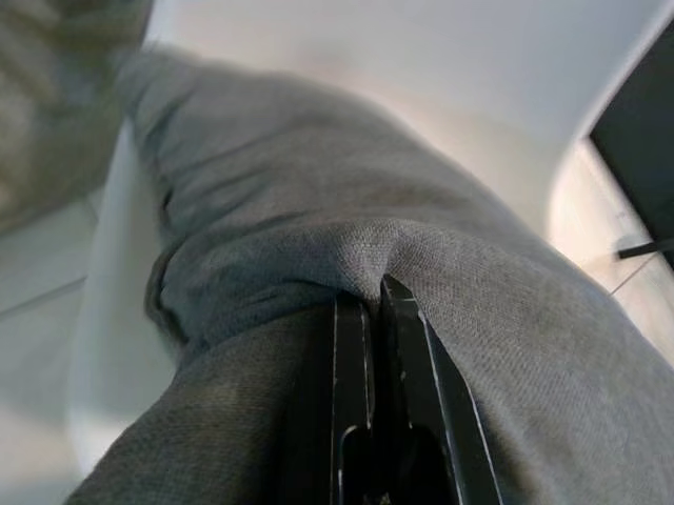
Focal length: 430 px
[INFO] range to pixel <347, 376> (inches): 2.9
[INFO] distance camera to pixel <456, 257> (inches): 4.6
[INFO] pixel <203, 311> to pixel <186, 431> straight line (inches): 2.1
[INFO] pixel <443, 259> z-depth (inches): 4.5
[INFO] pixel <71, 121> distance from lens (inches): 19.5
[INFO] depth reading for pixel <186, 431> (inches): 3.0
